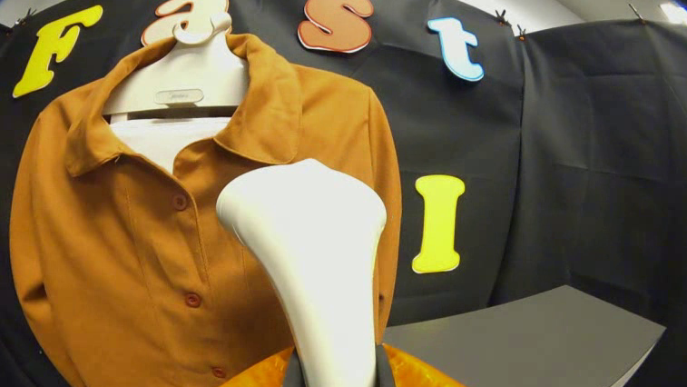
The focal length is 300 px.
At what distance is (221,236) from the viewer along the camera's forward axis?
0.24 metres

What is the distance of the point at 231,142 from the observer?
22.0 cm

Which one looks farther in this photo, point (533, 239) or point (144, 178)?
point (533, 239)

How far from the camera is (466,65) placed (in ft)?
2.59

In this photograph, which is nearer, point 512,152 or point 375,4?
point 375,4

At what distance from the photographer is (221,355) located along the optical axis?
22.6 cm

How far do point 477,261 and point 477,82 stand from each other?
26.54 inches

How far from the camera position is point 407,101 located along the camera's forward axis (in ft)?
2.50

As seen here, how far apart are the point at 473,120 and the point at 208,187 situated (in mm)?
834

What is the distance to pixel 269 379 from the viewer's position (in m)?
0.09

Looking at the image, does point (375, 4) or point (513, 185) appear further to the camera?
point (513, 185)

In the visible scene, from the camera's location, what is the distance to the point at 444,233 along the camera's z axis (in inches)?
32.90

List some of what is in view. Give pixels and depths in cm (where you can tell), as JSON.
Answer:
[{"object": "white steamer", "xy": [316, 282], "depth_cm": 12.0}, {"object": "grey table", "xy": [534, 346], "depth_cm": 31.1}, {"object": "white hanger", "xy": [184, 83]}, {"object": "brown shirt", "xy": [134, 264], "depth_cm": 21.0}]

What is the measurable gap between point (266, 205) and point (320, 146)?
0.15 meters

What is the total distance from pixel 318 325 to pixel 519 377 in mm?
337

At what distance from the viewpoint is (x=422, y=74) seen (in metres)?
0.77

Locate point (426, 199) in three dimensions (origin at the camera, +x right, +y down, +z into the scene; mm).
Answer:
(229, 16, 805)

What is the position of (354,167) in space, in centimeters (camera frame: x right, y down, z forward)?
(1.0, -2.8, 27.8)
